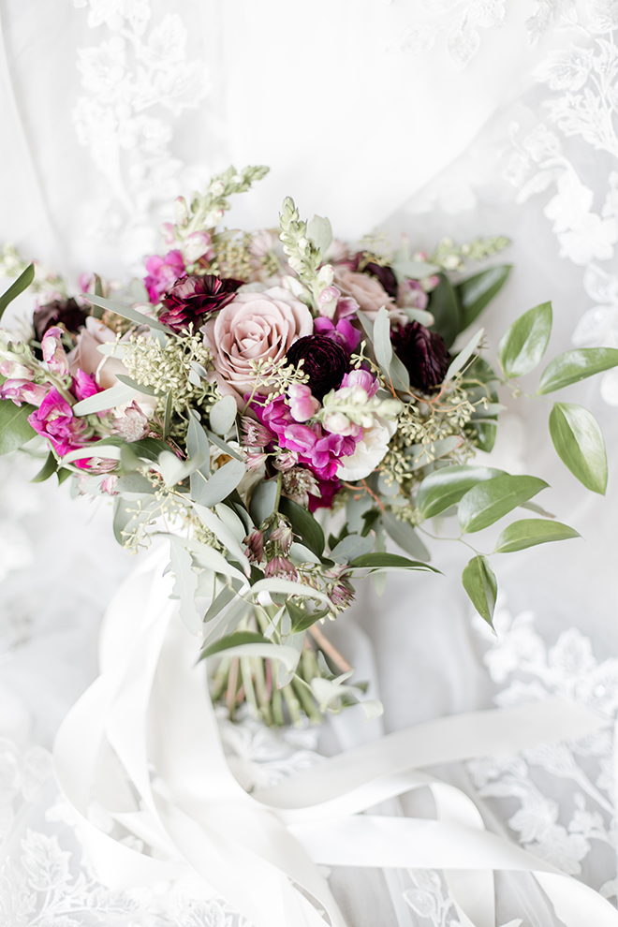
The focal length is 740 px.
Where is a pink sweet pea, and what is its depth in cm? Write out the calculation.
Position in the image: (58, 423)
Opposite edges: (43, 400), (74, 448)
Apparent size = √((74 - 43)² + (448 - 400)²) = 57 px
Physical size ≈ 3.2 cm
Depth = focal length · physical size / apparent size = 740 · 3.2 / 57 = 41.5 cm
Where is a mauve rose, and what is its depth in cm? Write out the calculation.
Position in the image: (255, 335)
Opposite edges: (216, 373), (293, 297)
Apparent size = √((293 - 216)² + (373 - 297)²) = 108 px
Physical size ≈ 6.0 cm
Depth = focal length · physical size / apparent size = 740 · 6.0 / 108 = 41.1 cm
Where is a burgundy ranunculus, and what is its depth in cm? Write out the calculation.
Position in the image: (196, 300)
Opposite edges: (159, 317), (241, 280)
Apparent size = √((241 - 159)² + (317 - 280)²) = 90 px
Physical size ≈ 5.0 cm
Depth = focal length · physical size / apparent size = 740 · 5.0 / 90 = 41.1 cm
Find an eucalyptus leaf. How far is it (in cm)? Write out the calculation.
Position in the image: (184, 585)
Opposite edges: (175, 537), (194, 633)
Apparent size = √((194 - 175)² + (633 - 537)²) = 98 px
Physical size ≈ 5.2 cm
Depth = focal length · physical size / apparent size = 740 · 5.2 / 98 = 39.3 cm
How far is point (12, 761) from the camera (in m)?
0.547
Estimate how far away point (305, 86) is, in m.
0.520
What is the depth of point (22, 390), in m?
0.411
